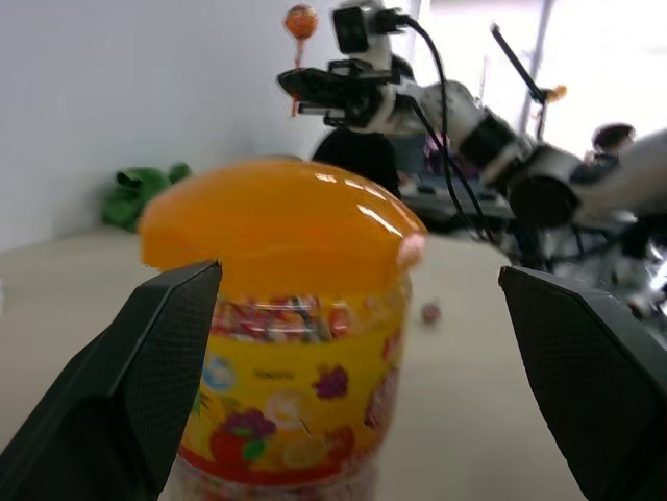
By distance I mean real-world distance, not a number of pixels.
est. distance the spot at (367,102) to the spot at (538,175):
185 mm
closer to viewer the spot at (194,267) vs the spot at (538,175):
The spot at (194,267)
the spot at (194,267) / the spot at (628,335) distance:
84 mm
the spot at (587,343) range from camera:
68 mm
